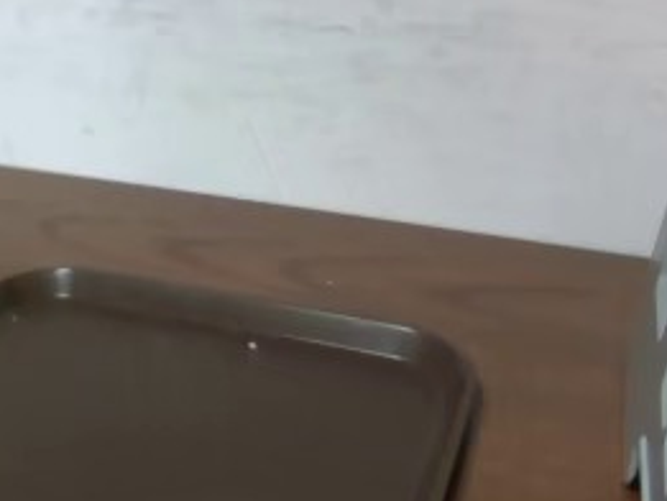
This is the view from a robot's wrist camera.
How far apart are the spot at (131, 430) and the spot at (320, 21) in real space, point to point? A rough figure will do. Roughly 34 cm
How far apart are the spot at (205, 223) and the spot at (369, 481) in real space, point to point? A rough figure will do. Roughly 31 cm
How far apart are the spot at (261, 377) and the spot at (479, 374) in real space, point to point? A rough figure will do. Roughly 12 cm
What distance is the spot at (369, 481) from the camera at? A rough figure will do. Roughly 36 cm
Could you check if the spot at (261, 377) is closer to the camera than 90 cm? Yep
